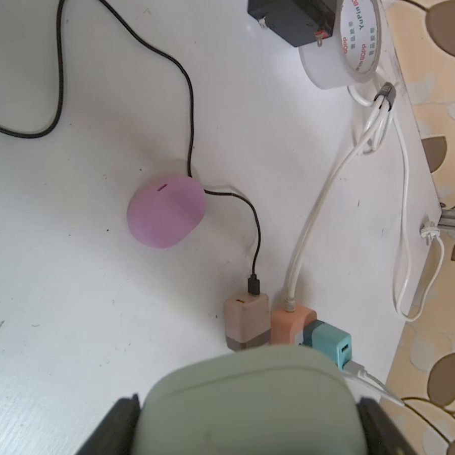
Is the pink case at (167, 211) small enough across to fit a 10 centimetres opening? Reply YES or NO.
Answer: YES
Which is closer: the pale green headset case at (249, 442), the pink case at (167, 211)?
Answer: The pale green headset case
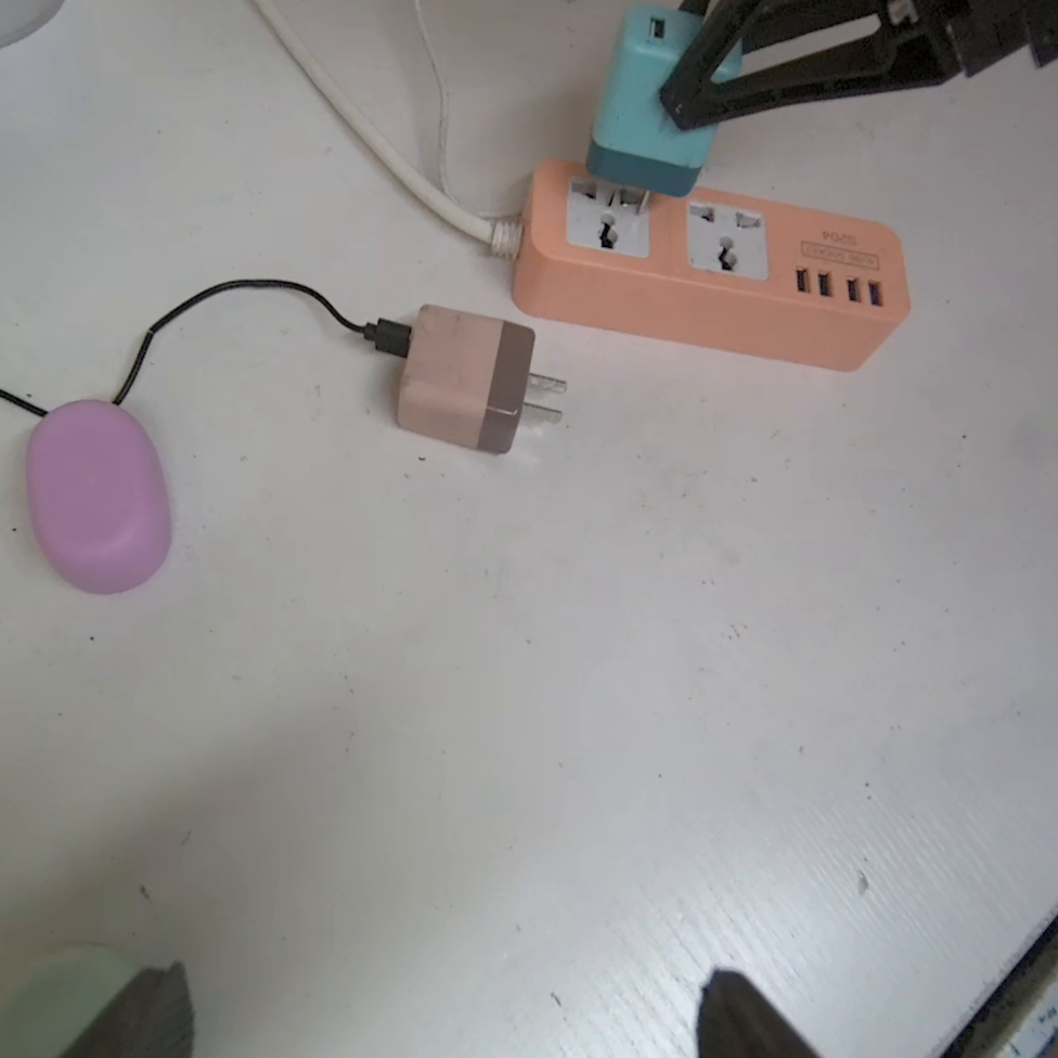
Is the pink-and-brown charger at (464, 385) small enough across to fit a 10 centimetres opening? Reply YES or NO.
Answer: YES
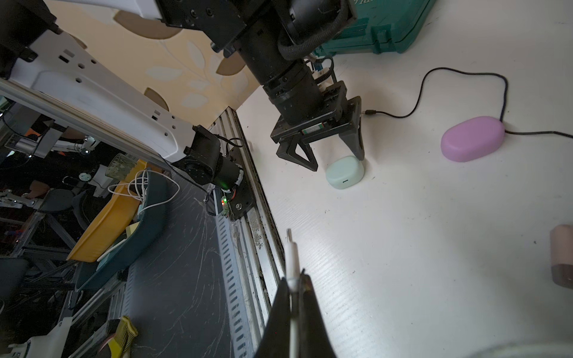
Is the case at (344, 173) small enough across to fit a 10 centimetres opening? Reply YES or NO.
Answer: YES
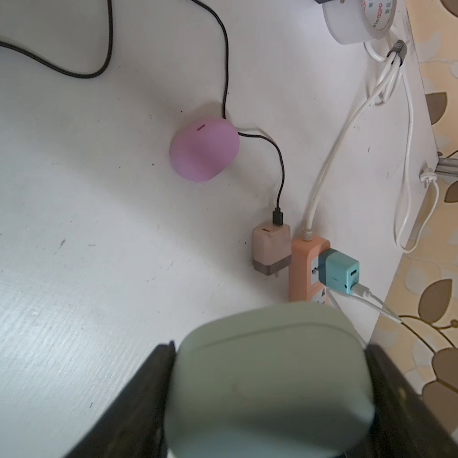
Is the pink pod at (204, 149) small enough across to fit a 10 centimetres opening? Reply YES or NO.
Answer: YES
